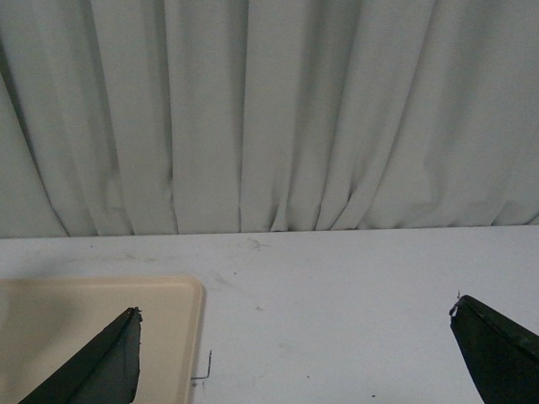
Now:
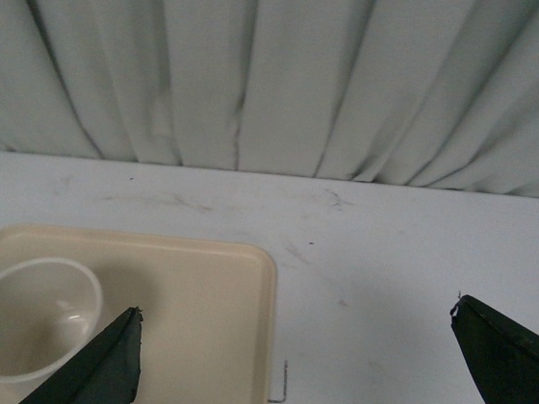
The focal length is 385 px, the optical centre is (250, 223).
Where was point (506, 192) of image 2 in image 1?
[392, 227]
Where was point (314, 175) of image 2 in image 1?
[239, 230]
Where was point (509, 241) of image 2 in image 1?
[394, 257]
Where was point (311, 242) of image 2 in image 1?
[235, 273]
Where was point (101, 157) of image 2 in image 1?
[68, 235]
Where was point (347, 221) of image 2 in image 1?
[265, 257]
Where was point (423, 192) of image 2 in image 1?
[326, 233]
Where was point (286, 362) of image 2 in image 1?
[210, 351]
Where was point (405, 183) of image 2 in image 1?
[312, 228]
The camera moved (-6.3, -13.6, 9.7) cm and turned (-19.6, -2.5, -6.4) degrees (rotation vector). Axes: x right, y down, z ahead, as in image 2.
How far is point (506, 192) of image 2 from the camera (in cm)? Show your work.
Same point in image 1: (392, 227)
Lens distortion: small
Without the rotation = (392, 227) rotated by (19.6, 2.5, 6.4) degrees = (426, 108)
Shift in y = 108 − 192 = -84 px
Pixels from centre = 108 − 223 = -115 px
Depth = (focal length × move down − pixels from centre × move ahead) / shift = (385 × (-13.6) − (-115) × 9.7) / (-84) = (-5236 − (-1115.5)) / (-84) = -4120.5 / (-84) = 49.1 cm
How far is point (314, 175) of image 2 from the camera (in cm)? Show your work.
Same point in image 1: (239, 230)
Lens distortion: small
Without the rotation = (239, 230) rotated by (19.6, 2.5, 6.4) degrees = (263, 94)
Shift in y = 94 − 175 = -81 px
Pixels from centre = 94 − 223 = -129 px
Depth = (focal length × move down − pixels from centre × move ahead) / shift = (385 × (-13.6) − (-129) × 9.7) / (-81) = (-5236 − (-1251.3)) / (-81) = -3984.7 / (-81) = 49.2 cm
